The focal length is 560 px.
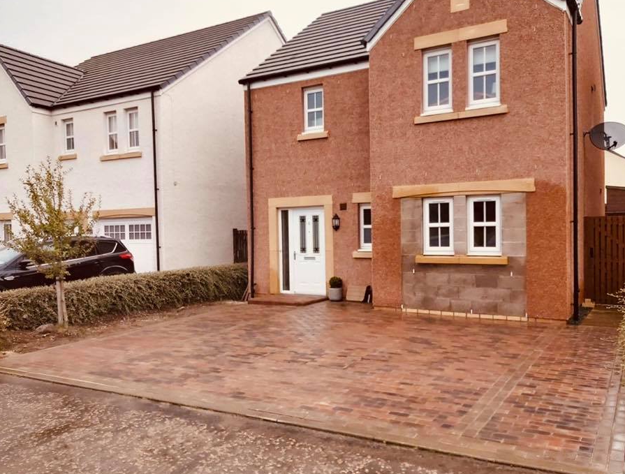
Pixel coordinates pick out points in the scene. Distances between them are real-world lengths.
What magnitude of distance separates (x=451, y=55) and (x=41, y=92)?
603 inches

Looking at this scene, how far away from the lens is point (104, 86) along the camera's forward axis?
19471 millimetres

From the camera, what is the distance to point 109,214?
1844 centimetres

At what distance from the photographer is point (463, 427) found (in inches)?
219

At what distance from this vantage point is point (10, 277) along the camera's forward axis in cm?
1247

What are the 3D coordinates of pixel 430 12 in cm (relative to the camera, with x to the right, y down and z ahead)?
(259, -493, 1231)

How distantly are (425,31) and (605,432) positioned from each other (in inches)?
374

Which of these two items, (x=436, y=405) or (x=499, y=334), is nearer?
(x=436, y=405)

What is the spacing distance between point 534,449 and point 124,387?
4913 mm

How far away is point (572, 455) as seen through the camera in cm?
486

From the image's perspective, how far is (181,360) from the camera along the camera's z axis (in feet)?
28.3

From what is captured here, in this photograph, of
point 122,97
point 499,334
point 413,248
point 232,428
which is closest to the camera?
point 232,428

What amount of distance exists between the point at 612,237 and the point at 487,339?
5.34 m

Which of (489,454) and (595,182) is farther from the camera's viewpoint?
(595,182)

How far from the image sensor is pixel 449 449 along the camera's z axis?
16.5 feet

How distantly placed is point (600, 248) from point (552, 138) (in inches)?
141

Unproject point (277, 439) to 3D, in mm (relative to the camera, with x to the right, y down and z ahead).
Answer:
(-337, 1954, 5410)

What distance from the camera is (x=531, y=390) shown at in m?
6.71

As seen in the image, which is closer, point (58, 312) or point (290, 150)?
point (58, 312)

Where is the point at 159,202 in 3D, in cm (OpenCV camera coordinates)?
(-478, -109, 1745)

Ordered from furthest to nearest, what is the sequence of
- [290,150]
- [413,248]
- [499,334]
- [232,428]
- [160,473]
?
[290,150] → [413,248] → [499,334] → [232,428] → [160,473]

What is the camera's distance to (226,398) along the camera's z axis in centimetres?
662

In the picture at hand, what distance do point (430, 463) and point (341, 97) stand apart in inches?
449
